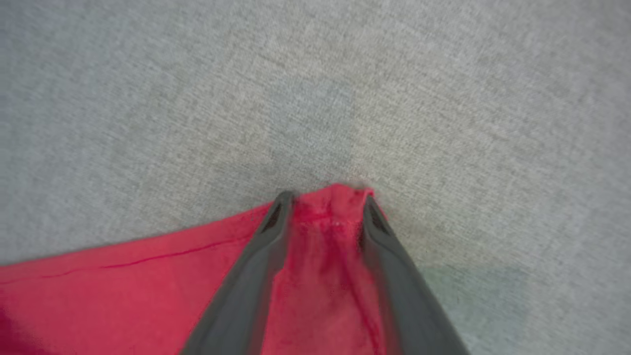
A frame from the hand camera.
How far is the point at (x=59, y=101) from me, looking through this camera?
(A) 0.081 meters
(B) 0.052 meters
A

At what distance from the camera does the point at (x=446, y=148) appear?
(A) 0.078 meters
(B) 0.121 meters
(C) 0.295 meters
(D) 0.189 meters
A

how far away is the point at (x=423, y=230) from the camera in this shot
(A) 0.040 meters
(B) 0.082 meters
B

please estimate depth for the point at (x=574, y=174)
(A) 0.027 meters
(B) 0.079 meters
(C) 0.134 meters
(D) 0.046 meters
B

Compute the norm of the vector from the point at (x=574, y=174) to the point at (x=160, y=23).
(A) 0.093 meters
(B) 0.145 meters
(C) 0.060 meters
B

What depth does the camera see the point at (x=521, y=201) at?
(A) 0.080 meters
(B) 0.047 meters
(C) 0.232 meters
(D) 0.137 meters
A

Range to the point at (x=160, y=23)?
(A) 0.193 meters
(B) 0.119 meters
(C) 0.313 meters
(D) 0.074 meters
D

